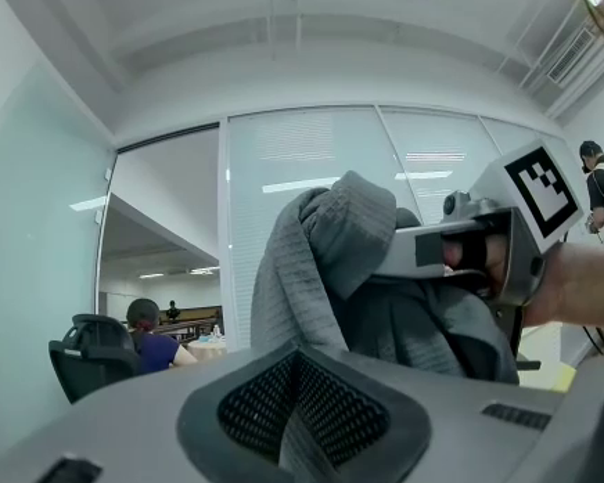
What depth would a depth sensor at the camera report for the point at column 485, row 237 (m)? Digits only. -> 0.12
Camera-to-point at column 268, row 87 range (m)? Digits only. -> 1.41
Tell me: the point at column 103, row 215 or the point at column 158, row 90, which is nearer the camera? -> point at column 103, row 215
